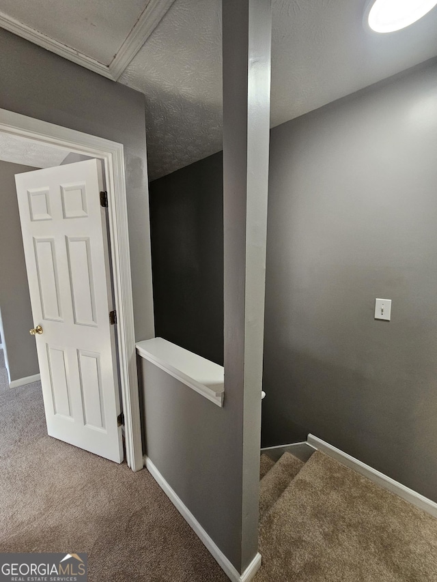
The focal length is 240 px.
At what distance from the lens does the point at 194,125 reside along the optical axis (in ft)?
5.89

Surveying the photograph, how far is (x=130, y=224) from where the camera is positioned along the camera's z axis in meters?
1.46

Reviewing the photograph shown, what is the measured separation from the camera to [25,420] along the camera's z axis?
216 cm

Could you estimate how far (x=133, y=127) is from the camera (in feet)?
4.68

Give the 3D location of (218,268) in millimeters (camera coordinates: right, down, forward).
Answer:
(-3, -229, 2428)

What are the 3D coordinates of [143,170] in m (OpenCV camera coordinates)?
(-0.47, -0.77, 1.51)

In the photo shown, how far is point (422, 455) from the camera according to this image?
4.42ft

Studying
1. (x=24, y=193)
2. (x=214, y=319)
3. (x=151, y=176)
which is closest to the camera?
(x=24, y=193)

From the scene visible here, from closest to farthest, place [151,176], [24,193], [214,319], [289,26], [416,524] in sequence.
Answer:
[289,26]
[416,524]
[24,193]
[214,319]
[151,176]

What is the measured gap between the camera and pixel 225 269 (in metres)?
0.88

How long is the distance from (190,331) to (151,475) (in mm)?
1556

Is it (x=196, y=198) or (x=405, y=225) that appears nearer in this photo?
(x=405, y=225)

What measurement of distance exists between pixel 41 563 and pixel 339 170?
8.62ft

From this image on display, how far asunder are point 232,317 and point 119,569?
131cm

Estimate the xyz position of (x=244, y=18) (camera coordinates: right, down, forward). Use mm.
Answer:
(77, -824, 722)

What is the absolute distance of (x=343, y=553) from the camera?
44.4 inches

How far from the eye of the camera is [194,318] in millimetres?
2861

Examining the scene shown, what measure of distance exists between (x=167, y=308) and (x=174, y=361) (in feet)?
7.05

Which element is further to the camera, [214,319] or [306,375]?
[214,319]

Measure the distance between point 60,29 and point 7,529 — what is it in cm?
244

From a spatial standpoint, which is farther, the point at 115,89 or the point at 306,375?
the point at 306,375

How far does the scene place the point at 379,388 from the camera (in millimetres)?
1454

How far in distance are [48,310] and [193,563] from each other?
1746 mm
